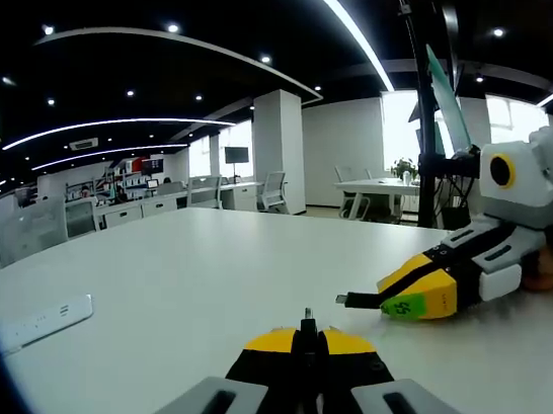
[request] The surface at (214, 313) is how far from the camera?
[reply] 15.1 centimetres
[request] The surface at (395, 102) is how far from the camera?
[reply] 364.5 centimetres
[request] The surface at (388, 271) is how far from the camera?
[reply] 18.9 centimetres
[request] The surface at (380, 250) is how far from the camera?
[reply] 24.8 centimetres
